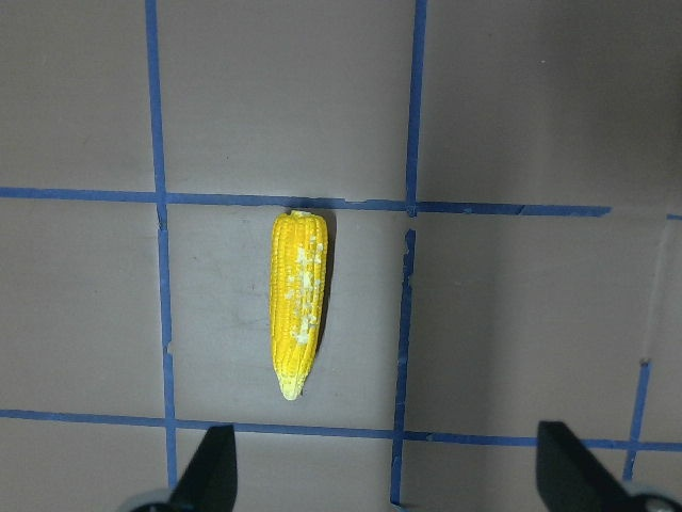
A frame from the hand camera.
Prompt: How far ahead, along the approach direction, is the corn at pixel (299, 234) from the gripper fingers? Reply in plain English.
Response: Still 277mm.

Prompt: need to line up on the corn, how much each way
Reply in plain English.
Response: 53mm left and 47mm up.

